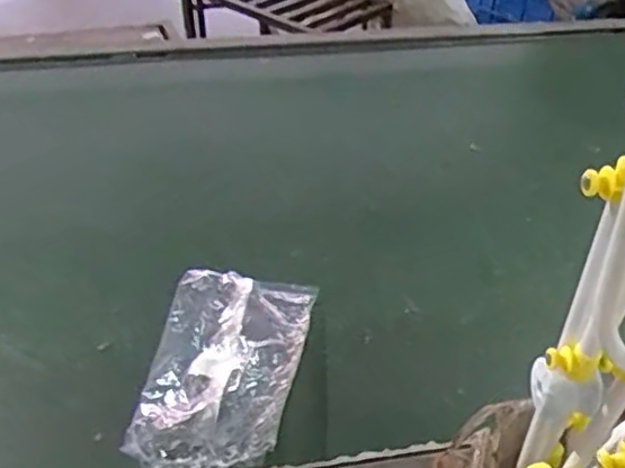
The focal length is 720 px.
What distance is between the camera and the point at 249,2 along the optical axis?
215.5 centimetres

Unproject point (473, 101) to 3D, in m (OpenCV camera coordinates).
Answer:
(0.396, -0.325, 1.758)

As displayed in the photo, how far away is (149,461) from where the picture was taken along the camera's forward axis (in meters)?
0.72

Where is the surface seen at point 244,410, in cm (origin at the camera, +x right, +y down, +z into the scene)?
(-7.2, 18.8, 76.3)

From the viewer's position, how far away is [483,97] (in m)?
1.74

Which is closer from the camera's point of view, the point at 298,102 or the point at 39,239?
the point at 39,239

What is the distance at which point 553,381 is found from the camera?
55.0 centimetres

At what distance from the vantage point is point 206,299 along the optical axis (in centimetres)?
86.3

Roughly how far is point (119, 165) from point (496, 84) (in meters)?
0.90

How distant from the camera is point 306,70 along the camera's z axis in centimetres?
157.3

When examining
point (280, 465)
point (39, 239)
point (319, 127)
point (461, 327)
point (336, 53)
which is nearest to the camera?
point (280, 465)

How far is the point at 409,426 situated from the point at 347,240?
0.32 meters

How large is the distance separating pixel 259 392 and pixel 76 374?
0.22 m

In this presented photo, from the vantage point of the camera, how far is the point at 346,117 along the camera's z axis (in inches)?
68.45

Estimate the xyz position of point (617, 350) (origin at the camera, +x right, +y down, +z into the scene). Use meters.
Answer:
(0.202, 0.077, 0.467)

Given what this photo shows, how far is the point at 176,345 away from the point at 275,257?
219 mm

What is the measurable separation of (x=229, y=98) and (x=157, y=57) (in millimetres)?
217

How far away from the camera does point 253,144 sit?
5.782ft

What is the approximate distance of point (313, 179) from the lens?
188.9 centimetres

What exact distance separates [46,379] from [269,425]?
10.51 inches

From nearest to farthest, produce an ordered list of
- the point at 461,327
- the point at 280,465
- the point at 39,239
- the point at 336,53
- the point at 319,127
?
the point at 280,465
the point at 461,327
the point at 39,239
the point at 336,53
the point at 319,127

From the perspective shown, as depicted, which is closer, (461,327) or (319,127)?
(461,327)

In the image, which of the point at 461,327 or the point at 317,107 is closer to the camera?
the point at 461,327
